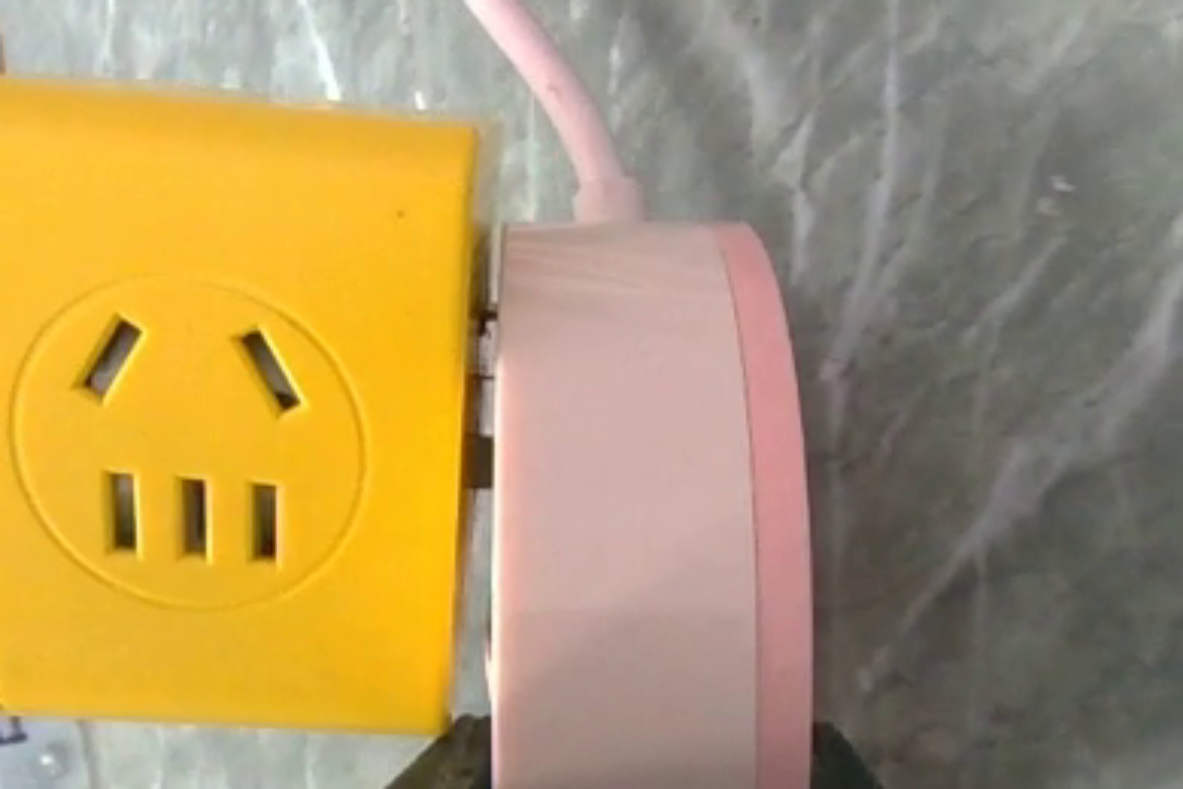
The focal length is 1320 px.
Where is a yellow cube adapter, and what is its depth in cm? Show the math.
Location: (128, 283)
Edge pixels: (86, 713), (125, 89)
Span in pixels = √((125 - 86)² + (713 - 89)²) = 625 px
Actual span ≈ 5.8 cm
Distance from the camera = focal length × actual span / span in pixels = 1320 × 5.8 / 625 = 12.2 cm
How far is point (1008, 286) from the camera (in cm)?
15.8
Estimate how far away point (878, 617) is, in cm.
18.1
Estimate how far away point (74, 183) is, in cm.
11.0
